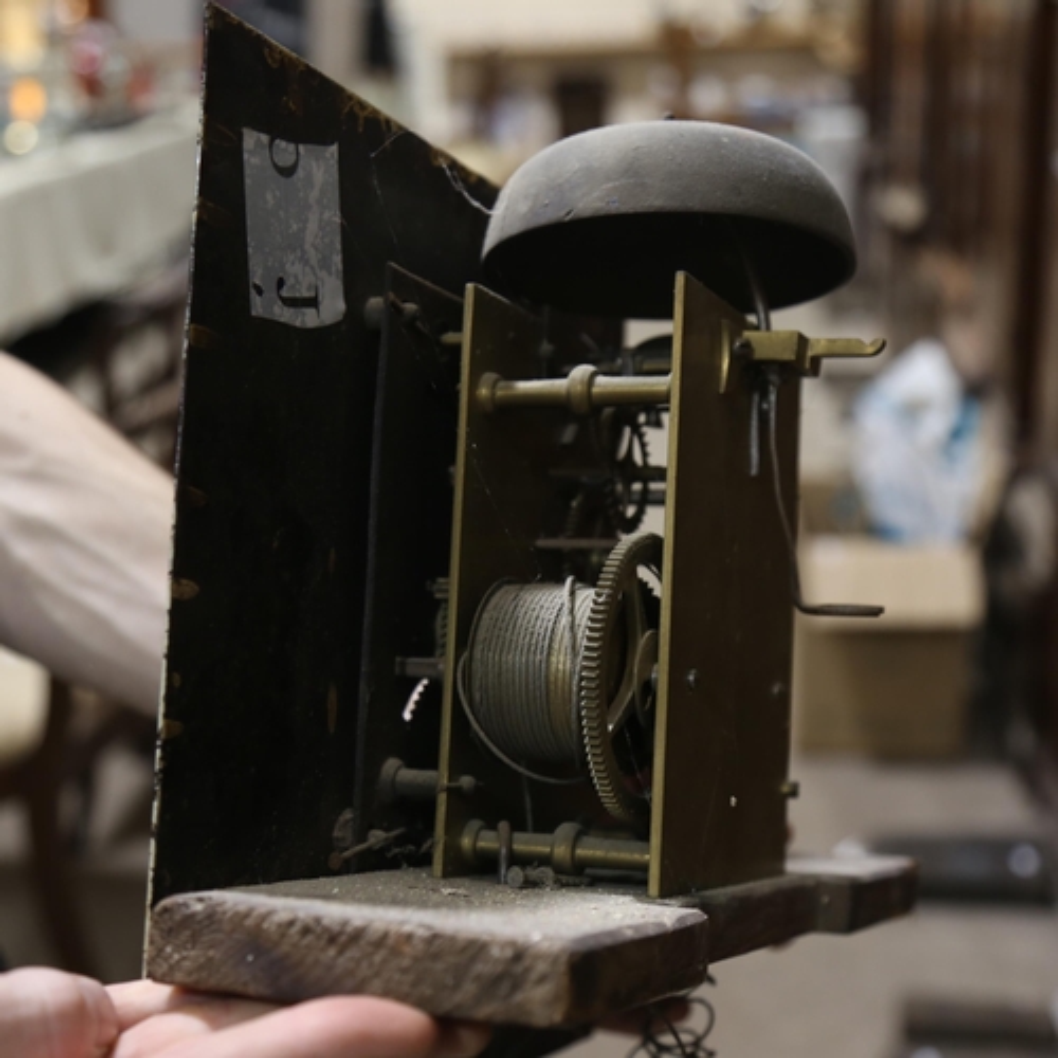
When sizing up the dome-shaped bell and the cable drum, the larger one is the dome-shaped bell.
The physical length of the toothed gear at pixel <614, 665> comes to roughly 75 mm.
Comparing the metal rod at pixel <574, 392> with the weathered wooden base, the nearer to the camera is the weathered wooden base.
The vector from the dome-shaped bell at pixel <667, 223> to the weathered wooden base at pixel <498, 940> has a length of 238 mm.
